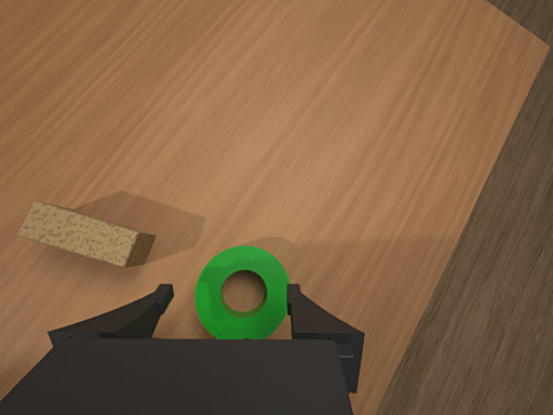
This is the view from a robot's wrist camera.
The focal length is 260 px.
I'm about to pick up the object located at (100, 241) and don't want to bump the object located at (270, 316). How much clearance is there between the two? roughly 0.042 m
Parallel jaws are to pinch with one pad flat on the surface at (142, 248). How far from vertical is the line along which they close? roughly 90 deg
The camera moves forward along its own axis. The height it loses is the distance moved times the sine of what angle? roughly 78 deg
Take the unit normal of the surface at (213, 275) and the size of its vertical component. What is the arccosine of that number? roughly 0 deg
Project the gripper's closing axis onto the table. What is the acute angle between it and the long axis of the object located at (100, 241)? roughly 17 deg
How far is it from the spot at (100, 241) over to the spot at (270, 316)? roughly 0.116 m
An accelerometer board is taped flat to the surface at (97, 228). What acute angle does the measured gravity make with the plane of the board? roughly 90 deg
